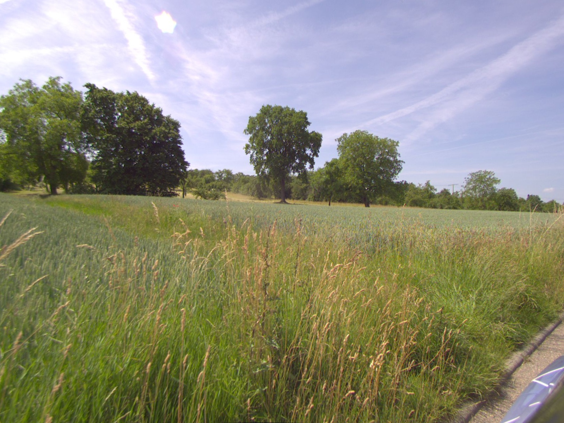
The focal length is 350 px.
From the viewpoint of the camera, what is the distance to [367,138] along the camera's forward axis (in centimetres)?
6564

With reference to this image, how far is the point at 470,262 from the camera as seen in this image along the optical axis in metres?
5.13

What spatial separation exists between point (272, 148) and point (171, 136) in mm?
36830

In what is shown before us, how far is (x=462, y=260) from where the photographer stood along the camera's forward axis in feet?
18.1

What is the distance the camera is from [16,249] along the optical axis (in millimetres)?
3443

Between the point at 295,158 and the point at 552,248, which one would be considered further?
the point at 295,158

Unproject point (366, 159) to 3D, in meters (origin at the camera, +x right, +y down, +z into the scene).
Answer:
(15.93, -9.51, 66.87)

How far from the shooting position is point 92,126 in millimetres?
38373

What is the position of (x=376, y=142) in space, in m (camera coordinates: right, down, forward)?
(17.52, -12.31, 65.99)

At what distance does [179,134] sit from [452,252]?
142 feet

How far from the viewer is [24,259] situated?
3028 millimetres

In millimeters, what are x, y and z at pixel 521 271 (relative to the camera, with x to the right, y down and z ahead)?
(3674, 881, 5604)

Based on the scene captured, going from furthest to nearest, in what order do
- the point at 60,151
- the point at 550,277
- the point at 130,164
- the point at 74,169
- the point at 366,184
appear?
the point at 366,184 → the point at 74,169 → the point at 130,164 → the point at 60,151 → the point at 550,277

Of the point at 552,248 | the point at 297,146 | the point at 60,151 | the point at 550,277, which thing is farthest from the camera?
the point at 297,146

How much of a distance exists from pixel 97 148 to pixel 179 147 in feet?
30.9

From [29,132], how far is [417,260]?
140ft

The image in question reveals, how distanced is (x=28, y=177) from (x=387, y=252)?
46161 millimetres

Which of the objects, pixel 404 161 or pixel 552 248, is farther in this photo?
pixel 404 161

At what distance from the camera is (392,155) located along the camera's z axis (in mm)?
68371

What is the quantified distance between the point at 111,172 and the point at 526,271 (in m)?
38.7

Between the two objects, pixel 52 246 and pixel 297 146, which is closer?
pixel 52 246

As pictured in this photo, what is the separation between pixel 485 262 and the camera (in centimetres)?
483

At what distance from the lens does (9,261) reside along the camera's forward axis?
10.4ft
